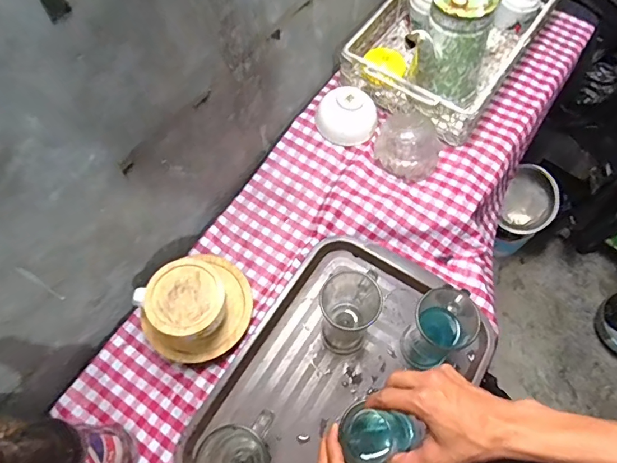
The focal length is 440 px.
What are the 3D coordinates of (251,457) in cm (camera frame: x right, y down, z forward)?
(-6.8, 27.3, 53.3)

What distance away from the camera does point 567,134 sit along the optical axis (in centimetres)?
111.8

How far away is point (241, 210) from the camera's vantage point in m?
0.732

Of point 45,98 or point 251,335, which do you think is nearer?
point 45,98

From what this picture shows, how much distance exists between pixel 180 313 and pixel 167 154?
0.200 metres

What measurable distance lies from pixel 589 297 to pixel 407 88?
107.9cm

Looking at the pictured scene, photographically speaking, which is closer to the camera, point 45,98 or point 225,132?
point 45,98

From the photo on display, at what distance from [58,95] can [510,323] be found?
1.339m

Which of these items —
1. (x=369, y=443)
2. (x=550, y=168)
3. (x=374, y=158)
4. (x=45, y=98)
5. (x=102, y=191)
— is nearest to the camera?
(x=45, y=98)

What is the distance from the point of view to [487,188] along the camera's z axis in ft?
2.368

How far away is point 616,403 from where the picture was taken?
1204 millimetres

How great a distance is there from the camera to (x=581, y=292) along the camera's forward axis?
4.513ft

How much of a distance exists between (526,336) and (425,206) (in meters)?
0.837

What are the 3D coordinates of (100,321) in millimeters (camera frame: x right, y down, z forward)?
(-297, 129, 638)

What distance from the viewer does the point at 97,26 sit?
38.5 centimetres

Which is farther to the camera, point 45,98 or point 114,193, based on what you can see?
point 114,193

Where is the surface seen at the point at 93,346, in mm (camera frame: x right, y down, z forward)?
(-312, 168, 650)

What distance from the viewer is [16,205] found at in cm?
41.0

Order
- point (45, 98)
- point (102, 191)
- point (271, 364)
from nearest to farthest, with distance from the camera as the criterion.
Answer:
point (45, 98) < point (102, 191) < point (271, 364)

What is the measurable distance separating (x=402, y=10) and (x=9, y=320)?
83.7cm

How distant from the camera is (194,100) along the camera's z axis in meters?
0.547

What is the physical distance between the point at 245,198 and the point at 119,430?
38.0cm

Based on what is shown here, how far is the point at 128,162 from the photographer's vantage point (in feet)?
1.649
